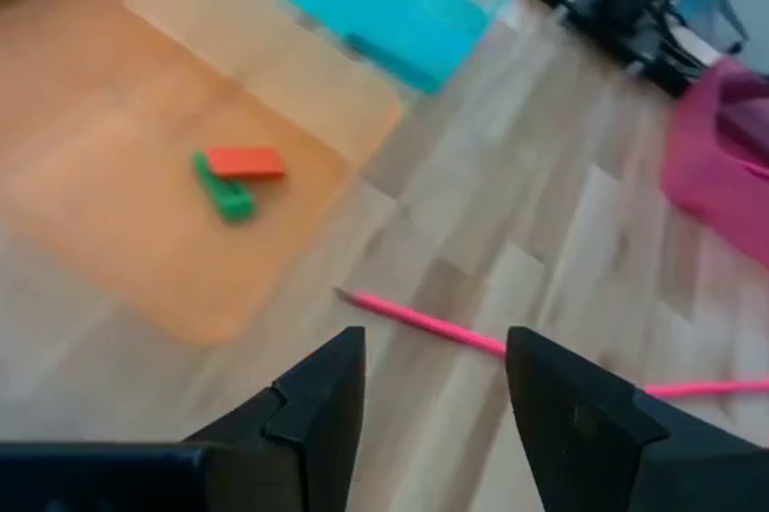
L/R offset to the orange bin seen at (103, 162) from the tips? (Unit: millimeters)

Approximately 186 millimeters to the left.

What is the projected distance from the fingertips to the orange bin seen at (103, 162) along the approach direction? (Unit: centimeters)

Roughly 18.5 centimeters.

